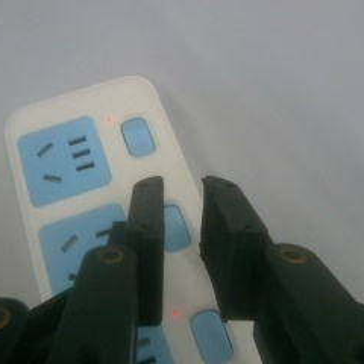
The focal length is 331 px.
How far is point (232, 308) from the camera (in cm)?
7.9
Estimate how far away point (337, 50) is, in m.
0.196
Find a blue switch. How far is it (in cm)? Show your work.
Location: (138, 137)
Opposite edges: (124, 142), (148, 133)
Size in pixels = √((148 − 124)² + (142 − 133)²) = 26 px
Physical size ≈ 1.1 cm
Depth = focal length × physical size / size in pixels = 331 × 1.1 / 26 = 14.0 cm
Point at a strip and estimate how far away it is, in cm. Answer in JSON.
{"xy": [84, 175], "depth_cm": 13.8}
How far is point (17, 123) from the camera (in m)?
0.147
